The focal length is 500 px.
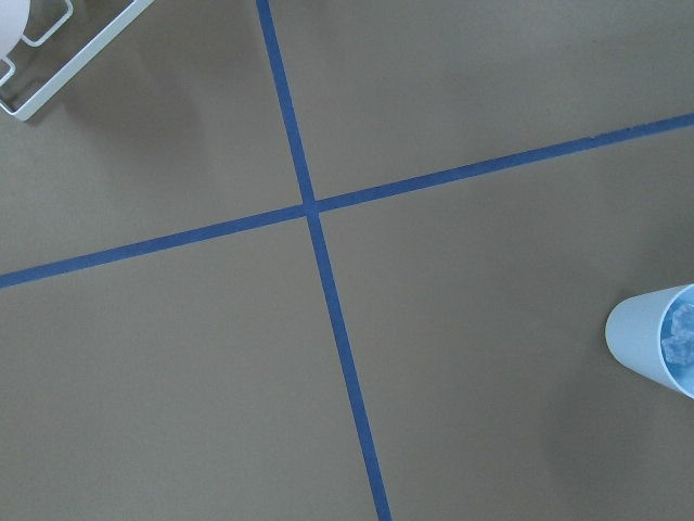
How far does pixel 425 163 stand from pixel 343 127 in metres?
0.07

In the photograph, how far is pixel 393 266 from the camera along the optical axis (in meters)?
0.40

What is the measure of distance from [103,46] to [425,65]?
260 mm

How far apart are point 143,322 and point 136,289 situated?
0.088 ft

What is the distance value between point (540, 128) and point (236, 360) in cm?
30.5

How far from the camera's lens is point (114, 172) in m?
0.40

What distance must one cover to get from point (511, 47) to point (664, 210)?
181 millimetres

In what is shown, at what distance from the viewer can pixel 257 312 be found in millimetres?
394

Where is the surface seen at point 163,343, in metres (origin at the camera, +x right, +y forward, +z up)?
(-0.143, 0.391, -0.062)

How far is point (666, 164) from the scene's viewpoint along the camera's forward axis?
0.41 metres

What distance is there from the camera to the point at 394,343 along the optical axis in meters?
0.39

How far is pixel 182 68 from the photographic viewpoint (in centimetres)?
40.6

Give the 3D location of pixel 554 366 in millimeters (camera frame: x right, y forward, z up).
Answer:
(162, 396, -81)

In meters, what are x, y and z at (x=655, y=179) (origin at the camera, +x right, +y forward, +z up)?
(0.249, 0.407, 0.068)

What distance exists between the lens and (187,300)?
1.292 feet

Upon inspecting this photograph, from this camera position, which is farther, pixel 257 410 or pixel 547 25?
pixel 547 25

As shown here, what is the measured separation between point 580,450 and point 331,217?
26.6 cm

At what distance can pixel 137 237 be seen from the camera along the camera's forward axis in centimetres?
39.7

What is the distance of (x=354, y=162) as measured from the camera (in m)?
0.40
